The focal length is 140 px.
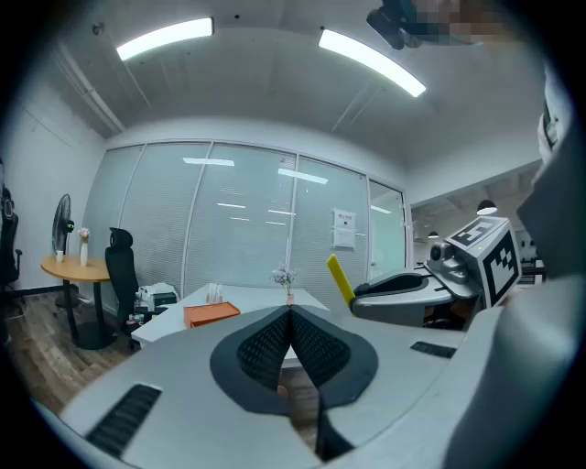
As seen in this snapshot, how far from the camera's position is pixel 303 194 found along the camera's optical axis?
5.279 ft

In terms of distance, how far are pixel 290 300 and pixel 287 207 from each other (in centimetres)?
102.9

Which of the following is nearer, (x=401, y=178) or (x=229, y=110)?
(x=229, y=110)

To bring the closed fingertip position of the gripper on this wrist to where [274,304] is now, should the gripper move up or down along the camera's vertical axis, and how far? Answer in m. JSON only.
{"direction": "down", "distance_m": 0.473}

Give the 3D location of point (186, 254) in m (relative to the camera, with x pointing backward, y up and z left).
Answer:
(-1.229, -0.216, 1.114)

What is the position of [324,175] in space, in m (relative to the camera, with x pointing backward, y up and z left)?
(-1.719, 0.767, -0.414)

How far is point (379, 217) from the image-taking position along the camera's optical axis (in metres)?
1.909

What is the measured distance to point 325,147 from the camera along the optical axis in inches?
70.68

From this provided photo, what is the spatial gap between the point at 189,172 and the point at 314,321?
191.8 cm

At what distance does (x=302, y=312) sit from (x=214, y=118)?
245.6 cm

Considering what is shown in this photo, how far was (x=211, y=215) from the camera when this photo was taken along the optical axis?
1341 mm

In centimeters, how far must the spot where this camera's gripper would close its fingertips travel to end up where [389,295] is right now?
9.3

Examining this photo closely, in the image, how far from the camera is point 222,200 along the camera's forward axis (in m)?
1.387

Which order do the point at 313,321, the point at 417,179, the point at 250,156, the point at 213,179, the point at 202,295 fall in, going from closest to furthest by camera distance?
1. the point at 313,321
2. the point at 202,295
3. the point at 213,179
4. the point at 250,156
5. the point at 417,179

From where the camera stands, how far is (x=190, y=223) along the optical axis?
1.278 m

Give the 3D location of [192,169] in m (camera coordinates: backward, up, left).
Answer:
(-1.343, 0.755, 1.188)

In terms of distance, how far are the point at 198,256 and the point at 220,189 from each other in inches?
29.83

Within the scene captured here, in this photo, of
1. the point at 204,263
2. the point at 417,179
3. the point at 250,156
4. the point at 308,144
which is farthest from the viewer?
the point at 417,179

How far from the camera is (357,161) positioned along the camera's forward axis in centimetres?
191.0

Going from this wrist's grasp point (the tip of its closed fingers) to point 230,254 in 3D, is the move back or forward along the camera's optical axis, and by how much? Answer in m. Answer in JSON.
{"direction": "forward", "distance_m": 1.229}

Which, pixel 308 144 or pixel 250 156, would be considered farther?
pixel 308 144

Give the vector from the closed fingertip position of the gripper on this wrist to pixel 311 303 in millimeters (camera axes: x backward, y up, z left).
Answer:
(-924, -509, -141)

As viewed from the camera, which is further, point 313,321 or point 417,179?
point 417,179

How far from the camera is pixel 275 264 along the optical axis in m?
1.430

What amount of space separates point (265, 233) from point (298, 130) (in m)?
1.557

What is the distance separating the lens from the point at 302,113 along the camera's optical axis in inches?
70.56

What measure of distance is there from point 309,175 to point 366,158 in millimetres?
1164
